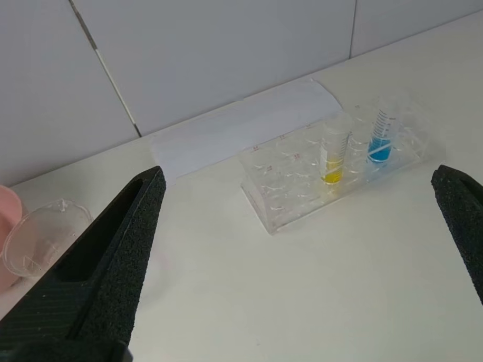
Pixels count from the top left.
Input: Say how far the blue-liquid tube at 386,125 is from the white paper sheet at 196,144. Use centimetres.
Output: Approximately 28.1 cm.
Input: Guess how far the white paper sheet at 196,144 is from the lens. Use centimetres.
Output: 52.2 cm or so.
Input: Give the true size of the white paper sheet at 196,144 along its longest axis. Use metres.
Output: About 0.303 m, I think.
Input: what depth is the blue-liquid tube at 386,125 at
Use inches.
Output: Roughly 15.4 in from the viewpoint.
